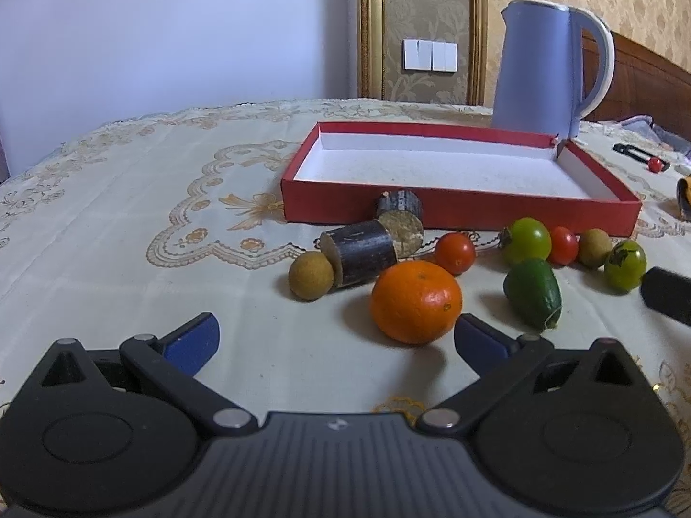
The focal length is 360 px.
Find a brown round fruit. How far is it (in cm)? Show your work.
Position in the image: (311, 274)
Endpoints: (290, 290), (329, 263)
Apparent size = √((329 − 290)² + (290 − 263)²) = 47 px
True size ≈ 2.6 cm
Depth = focal length × true size / apparent size = 360 × 2.6 / 47 = 19.9 cm
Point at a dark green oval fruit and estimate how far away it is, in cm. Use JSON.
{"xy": [533, 293], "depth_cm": 16.6}
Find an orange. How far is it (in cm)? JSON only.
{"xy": [416, 302], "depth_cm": 15.5}
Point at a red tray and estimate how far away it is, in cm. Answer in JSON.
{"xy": [462, 210], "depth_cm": 24.8}
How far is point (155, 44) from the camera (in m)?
0.82
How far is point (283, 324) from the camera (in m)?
0.18
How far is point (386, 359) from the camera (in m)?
0.16
